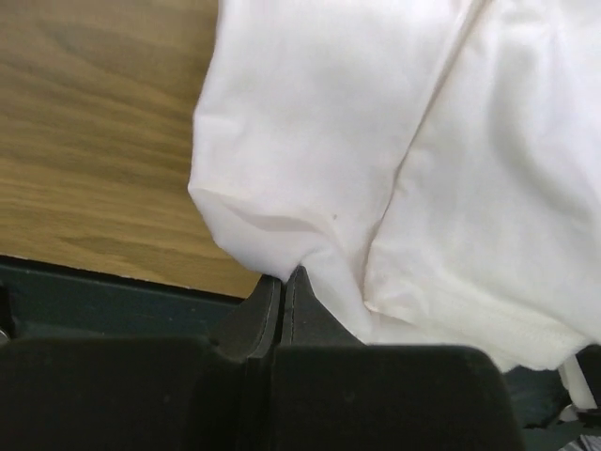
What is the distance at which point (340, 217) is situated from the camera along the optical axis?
17.5 cm

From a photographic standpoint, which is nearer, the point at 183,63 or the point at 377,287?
the point at 183,63

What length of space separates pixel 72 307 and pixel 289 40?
18.0 centimetres

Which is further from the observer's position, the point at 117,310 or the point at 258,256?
the point at 117,310

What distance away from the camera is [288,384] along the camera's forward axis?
0.03 m

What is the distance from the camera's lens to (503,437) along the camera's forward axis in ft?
0.09

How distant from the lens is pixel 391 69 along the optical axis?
14.8cm

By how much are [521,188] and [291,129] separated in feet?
0.35

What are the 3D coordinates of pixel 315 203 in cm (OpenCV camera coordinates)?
(0.6, -1.2, 17.0)

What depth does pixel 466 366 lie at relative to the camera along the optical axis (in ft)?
0.11

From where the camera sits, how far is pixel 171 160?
0.16m

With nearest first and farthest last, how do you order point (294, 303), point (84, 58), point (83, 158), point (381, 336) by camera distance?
point (294, 303), point (84, 58), point (83, 158), point (381, 336)

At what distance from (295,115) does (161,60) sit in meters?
0.06

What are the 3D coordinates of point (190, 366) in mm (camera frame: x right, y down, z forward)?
(-11, 13, 36)

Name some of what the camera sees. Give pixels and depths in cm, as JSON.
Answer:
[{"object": "cream shirt", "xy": [423, 141], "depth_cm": 16.3}, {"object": "dark rail", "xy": [113, 291], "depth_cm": 20.0}]

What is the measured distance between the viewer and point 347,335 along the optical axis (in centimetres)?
8.2

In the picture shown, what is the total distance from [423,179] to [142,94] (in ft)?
0.42

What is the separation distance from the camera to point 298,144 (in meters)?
0.16
